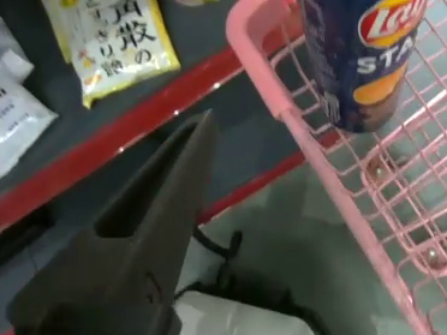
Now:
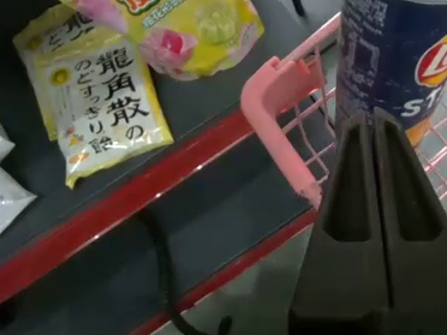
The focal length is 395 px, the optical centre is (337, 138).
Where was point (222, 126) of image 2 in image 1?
[227, 53]
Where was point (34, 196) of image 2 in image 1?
[55, 115]
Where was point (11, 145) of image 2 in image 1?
[31, 67]
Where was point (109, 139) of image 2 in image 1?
[120, 63]
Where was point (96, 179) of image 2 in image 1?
[111, 100]
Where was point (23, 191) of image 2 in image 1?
[45, 110]
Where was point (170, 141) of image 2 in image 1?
[176, 65]
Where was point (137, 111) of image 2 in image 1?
[144, 35]
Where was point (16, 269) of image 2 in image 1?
[47, 179]
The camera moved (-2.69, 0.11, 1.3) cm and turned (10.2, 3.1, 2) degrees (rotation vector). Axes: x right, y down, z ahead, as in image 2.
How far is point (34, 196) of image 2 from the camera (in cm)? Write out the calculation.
In image 1: (55, 115)
Lens distortion: small
With the camera's turn undone = (55, 115) rotated by (-10.2, -3.1, -2) degrees = (20, 197)
Shift in x = 20 - 34 = -14 px
Pixels from centre = 20 - 337 = -317 px
Depth = (focal length * move right - pixels from centre * move ahead) / shift = (395 * (-2.69) - (-317) * 1.3) / (-14) = (-1062.55 - (-412.1)) / (-14) = -650.45 / (-14) = 46.5 cm
